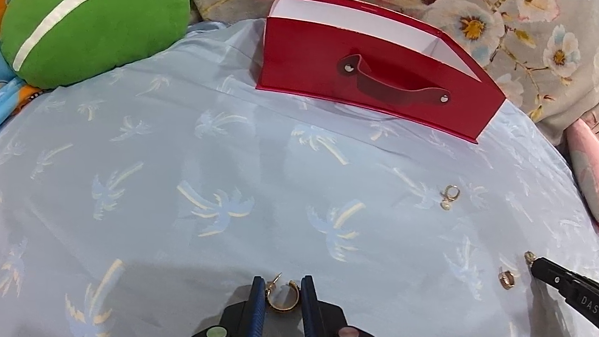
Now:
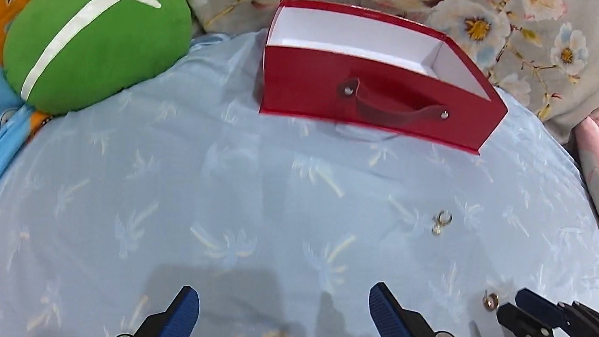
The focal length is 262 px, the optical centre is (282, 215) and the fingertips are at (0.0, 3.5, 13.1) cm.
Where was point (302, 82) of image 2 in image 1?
[303, 57]
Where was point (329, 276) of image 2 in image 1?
[338, 241]
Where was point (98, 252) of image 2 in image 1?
[71, 213]
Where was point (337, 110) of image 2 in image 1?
[336, 89]
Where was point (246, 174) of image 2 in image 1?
[242, 138]
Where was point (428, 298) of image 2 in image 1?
[445, 271]
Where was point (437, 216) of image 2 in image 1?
[444, 191]
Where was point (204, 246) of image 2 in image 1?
[192, 205]
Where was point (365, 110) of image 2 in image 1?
[367, 85]
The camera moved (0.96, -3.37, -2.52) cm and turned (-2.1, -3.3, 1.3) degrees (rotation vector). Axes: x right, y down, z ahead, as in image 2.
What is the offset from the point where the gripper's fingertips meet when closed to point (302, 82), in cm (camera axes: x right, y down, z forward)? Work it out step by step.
Match in image 1: (303, 57)
Lens distortion: too large to triangulate
Estimated depth ≈ 26.2 cm
Right of the camera ≈ 2.2 cm
Down from the camera ≈ -14.7 cm
From the fingertips = (right, down, depth) − fingertips = (2.2, -14.7, 26.2) − (0.0, 3.5, 13.1) = (2.2, -18.2, 13.1) cm
Would closing now pinch that exact spot? no
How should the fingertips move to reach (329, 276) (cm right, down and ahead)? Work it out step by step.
Match in image 1: (338, 241)
Lens distortion: small
Corrected for the turn = (338, 241) rotated by (2.1, 3.3, -1.3) degrees = (354, 230)
Disparity in y = 230 − 276 = -46 px
Pixels from centre = 230 − 215 = 15 px
Depth = (focal length × move down − pixels from centre × move ahead) ÷ disparity = (262 × (-3.37) − 15 × (-2.52)) ÷ (-46) = (-882.94 − (-37.8)) ÷ (-46) = -845.14 ÷ (-46) = 18.4 cm
Right of the camera ≈ 3.4 cm
Down from the camera ≈ 4.4 cm
From the fingertips = (right, down, depth) − fingertips = (3.4, 4.4, 18.4) − (0.0, 3.5, 13.1) = (3.4, 0.9, 5.3) cm
Would closing now pinch that exact spot? no
